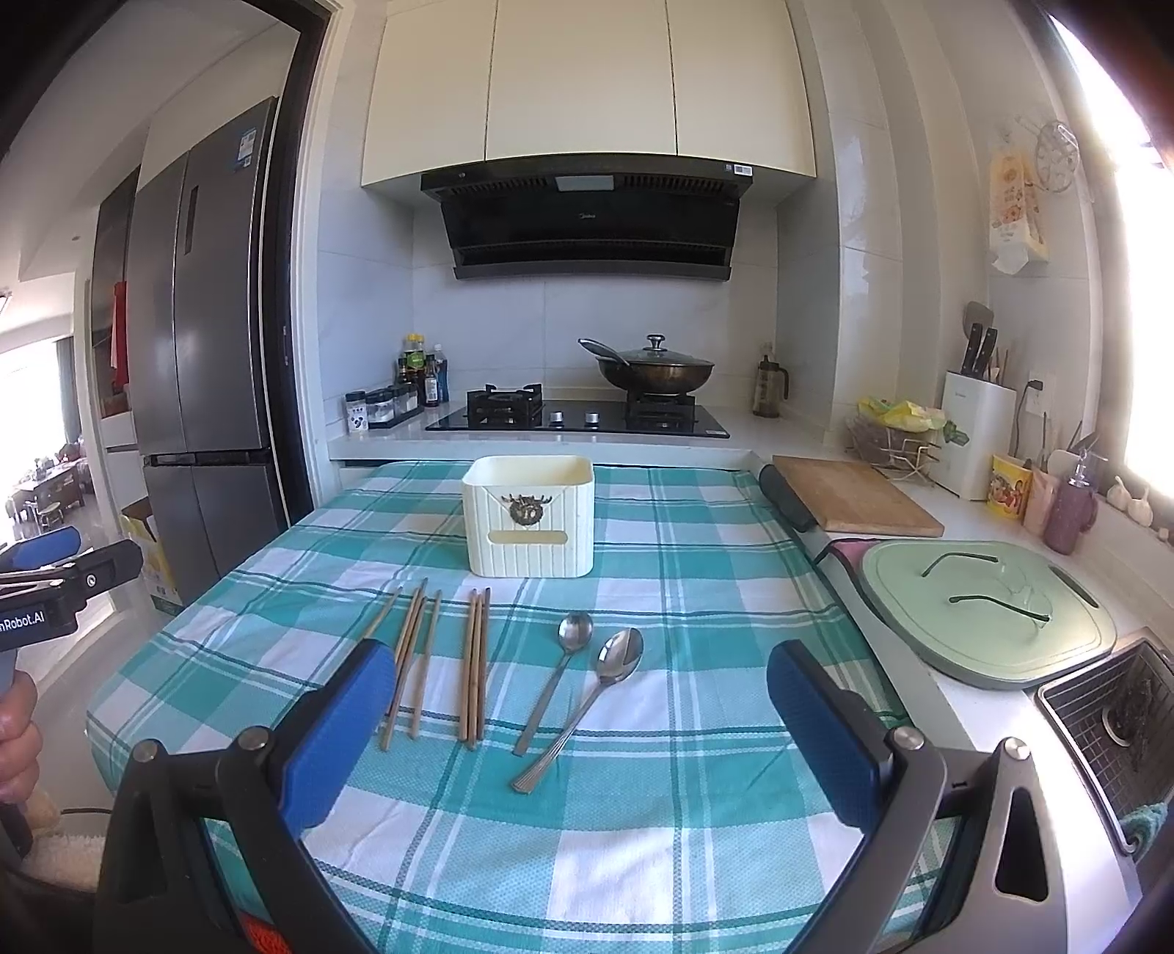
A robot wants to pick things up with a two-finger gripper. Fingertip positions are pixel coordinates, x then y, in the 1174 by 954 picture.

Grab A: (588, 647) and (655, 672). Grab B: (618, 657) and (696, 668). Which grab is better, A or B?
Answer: A

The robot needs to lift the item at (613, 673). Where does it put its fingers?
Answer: [[594, 649], [647, 669]]

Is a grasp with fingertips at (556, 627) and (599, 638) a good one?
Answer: Yes

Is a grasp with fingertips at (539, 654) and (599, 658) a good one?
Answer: No

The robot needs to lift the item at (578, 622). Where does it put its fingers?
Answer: [[550, 636], [600, 635]]

